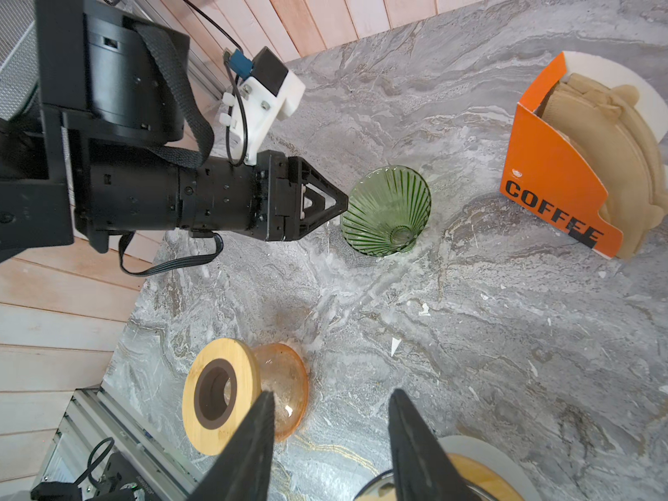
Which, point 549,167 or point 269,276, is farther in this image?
point 269,276

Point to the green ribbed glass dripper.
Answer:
[386, 208]

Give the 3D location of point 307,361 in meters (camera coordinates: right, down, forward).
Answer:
(-0.035, 0.131, 0.358)

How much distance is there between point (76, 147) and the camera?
0.527 feet

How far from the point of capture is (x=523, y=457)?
237 millimetres

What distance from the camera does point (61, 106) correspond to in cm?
14.2

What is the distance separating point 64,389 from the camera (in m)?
0.574

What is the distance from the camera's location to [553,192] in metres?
0.245

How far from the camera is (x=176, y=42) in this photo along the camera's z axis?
16.0cm

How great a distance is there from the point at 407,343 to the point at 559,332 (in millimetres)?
135

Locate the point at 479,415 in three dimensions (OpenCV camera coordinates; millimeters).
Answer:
(132, 141, 260)

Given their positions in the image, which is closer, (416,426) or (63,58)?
(416,426)

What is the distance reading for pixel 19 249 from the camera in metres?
0.143

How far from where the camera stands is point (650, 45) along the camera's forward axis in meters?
0.292

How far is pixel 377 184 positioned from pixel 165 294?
468 millimetres

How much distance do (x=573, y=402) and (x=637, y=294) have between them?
0.324 ft

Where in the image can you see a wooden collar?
[227, 395]

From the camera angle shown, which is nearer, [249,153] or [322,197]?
[249,153]

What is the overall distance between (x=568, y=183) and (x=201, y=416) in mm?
384
